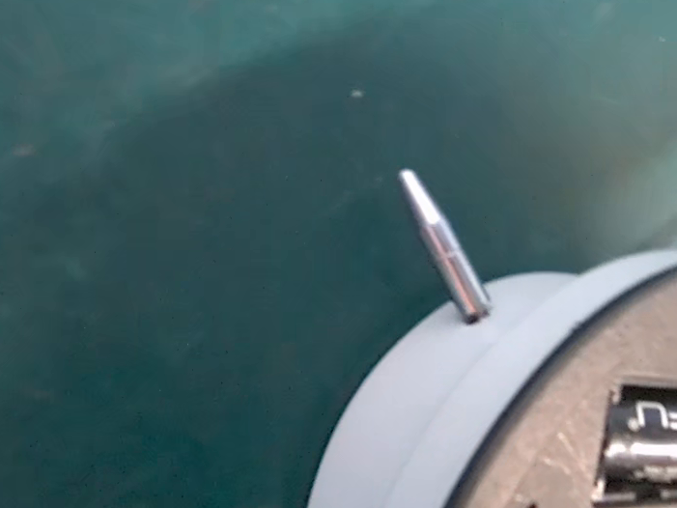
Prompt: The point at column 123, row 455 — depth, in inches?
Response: around 4 in

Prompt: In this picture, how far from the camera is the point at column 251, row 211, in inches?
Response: around 4 in

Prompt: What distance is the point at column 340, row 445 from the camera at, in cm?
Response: around 11 cm

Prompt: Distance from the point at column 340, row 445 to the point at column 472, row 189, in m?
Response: around 0.05 m

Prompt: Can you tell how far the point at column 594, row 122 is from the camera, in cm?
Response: around 13 cm

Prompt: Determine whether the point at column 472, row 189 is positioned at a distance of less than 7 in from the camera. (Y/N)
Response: Y

